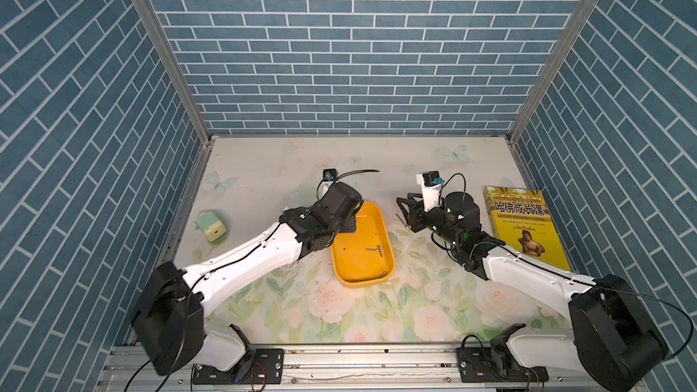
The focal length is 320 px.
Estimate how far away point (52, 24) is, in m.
0.62
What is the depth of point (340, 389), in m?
0.73
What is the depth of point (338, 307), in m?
0.84
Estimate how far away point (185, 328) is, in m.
0.41
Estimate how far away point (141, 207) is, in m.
0.89
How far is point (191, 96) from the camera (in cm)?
111.2
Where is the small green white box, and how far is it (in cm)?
(208, 222), 91.9 cm
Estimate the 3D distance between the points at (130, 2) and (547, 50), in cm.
120.9
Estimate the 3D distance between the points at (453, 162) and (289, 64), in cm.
66.4
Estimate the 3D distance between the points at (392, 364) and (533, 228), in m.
0.56
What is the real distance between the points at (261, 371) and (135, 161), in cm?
61.5
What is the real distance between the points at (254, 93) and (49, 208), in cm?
65.6
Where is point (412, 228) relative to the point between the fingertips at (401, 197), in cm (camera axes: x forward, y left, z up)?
-8.6, -1.2, -6.7
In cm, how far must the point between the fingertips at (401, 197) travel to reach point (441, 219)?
14.8
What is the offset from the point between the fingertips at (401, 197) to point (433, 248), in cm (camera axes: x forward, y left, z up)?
8.9, -11.0, -16.1
